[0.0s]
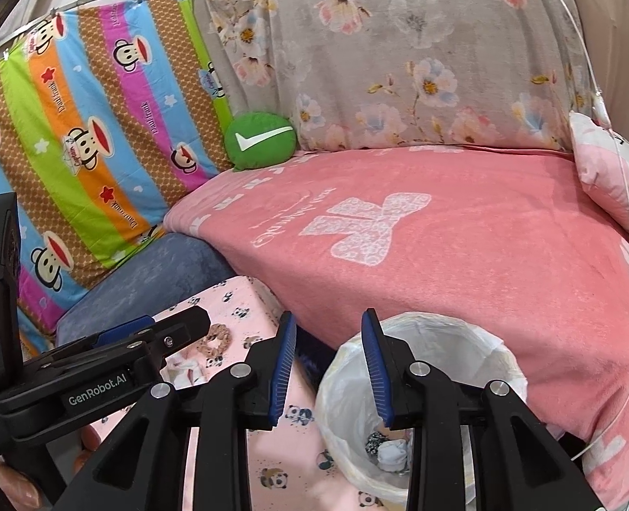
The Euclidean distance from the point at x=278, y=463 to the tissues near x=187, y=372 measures 8.9in.
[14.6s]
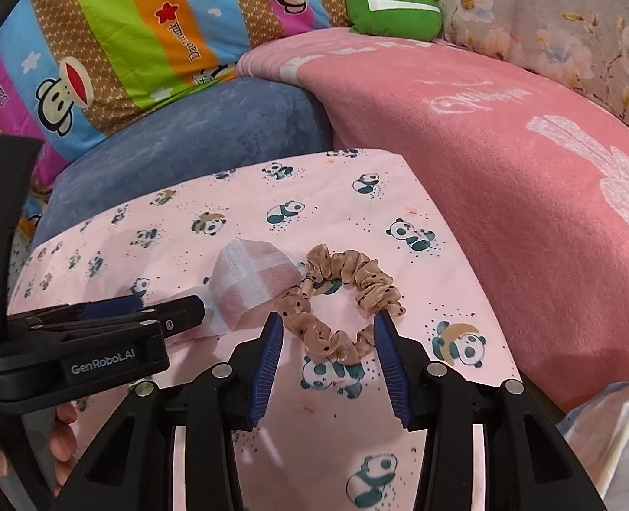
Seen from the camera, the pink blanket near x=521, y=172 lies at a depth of 7.1in.
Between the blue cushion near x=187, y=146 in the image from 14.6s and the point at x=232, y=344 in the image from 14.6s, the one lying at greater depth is the blue cushion near x=187, y=146 in the image from 14.6s.
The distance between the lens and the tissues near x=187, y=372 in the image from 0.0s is 15.2in.
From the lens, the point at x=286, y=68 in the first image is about 37.0in away.
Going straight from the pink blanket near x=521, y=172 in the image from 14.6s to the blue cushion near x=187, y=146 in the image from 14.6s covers 19.5in.
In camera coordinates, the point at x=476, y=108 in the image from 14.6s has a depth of 9.2in.
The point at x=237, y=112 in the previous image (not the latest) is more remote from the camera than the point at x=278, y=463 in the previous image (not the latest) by 37.3in.
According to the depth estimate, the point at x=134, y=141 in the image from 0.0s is 32.3in from the camera.
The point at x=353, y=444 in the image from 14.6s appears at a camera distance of 4.3in.
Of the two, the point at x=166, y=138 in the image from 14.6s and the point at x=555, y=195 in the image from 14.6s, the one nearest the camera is the point at x=555, y=195 in the image from 14.6s.
